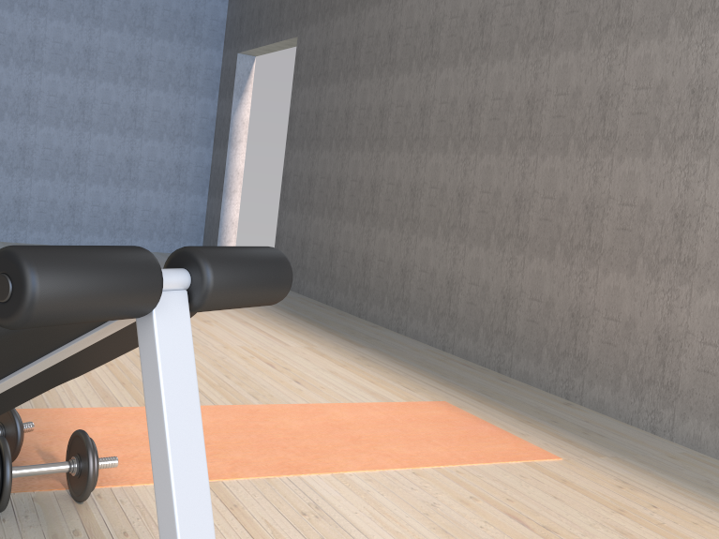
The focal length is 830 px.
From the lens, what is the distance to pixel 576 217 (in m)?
3.87

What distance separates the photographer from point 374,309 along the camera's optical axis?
5.44m

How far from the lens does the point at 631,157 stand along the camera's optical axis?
3.60m

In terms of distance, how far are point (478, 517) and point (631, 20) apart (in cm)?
238

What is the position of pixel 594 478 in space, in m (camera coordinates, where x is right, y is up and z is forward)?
(0.76, -0.68, 2.76)

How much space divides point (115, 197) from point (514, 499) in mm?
6464

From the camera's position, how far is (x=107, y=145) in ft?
26.2

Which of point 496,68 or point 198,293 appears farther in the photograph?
point 496,68

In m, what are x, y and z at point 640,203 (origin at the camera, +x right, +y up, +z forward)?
(1.19, 0.28, 3.54)

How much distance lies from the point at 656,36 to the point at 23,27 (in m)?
6.03

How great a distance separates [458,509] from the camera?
2.33 meters

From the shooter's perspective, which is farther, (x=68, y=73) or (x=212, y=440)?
(x=68, y=73)

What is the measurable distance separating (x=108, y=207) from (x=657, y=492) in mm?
6513

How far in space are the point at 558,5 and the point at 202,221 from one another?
5276mm

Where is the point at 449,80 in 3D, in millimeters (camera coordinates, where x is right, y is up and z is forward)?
(525, 1105, 4827)

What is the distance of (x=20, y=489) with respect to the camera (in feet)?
6.83

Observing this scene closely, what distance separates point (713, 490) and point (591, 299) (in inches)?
45.0

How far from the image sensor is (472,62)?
4639mm

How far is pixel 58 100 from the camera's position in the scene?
7.73 meters

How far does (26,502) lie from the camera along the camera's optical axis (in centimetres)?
201

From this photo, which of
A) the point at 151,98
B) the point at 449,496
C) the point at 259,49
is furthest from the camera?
the point at 151,98

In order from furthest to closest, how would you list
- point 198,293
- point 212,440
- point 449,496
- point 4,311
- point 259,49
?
point 259,49, point 212,440, point 449,496, point 198,293, point 4,311
